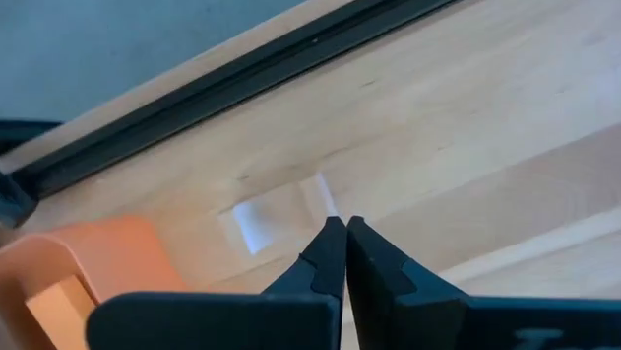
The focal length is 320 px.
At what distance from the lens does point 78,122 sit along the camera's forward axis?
210mm

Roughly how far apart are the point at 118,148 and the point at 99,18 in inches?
43.99

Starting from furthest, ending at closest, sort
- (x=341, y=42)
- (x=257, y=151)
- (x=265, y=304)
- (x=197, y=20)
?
(x=197, y=20) > (x=257, y=151) > (x=341, y=42) > (x=265, y=304)

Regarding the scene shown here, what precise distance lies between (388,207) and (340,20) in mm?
115

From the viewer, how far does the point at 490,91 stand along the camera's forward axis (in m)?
0.188

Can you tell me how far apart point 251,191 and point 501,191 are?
0.157 m

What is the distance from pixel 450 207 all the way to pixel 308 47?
0.130 metres

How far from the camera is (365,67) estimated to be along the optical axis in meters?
0.193

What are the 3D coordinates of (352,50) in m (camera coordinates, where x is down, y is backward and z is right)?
(-0.075, -0.193, 0.026)

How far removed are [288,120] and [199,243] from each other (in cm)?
10.2

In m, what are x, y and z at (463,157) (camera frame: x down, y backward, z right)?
(-0.011, -0.194, 0.094)

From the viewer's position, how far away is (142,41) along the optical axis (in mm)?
1030

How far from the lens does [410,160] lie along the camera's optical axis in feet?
0.646

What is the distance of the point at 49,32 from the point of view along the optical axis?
3.466ft

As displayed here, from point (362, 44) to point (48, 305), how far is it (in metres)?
0.265

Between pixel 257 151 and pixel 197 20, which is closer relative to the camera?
pixel 257 151

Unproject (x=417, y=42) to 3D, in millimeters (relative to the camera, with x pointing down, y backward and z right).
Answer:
(-78, -189, 64)

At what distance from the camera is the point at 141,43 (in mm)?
1031

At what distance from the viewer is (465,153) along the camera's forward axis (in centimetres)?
19.3

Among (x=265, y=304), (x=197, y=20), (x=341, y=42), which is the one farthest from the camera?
(x=197, y=20)

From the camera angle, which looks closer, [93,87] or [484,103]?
[484,103]

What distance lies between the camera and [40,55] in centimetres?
106.7
